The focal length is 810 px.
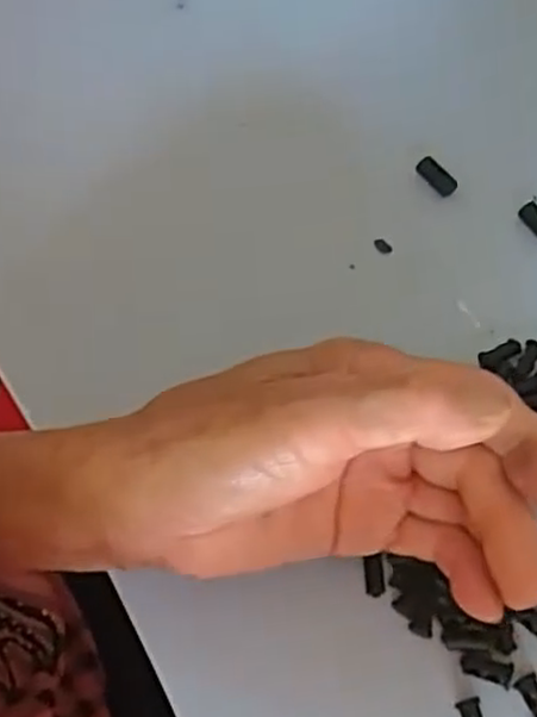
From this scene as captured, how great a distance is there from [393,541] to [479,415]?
6.3cm

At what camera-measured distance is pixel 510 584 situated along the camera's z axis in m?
0.233

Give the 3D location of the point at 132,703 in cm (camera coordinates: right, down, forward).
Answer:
(-7.4, 19.1, 48.4)

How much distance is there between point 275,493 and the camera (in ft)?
0.730

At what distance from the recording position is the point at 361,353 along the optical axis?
0.241m

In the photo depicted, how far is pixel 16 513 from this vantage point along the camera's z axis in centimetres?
26.1

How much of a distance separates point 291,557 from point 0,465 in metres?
0.095

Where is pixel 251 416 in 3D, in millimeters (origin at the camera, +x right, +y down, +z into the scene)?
(-4, 15, 221)

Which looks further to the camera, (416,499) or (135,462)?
(416,499)

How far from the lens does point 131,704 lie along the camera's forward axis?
1.588ft

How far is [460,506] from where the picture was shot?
0.252m

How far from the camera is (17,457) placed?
0.860ft

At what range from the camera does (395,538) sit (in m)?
0.262

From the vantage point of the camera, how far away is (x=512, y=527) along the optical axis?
9.14 inches

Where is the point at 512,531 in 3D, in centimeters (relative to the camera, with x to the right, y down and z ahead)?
(7.0, 4.9, 23.2)

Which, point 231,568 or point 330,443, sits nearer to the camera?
point 330,443

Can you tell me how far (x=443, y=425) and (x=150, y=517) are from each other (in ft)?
0.277

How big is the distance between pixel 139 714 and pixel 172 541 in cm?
28.1

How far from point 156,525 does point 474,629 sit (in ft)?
0.367
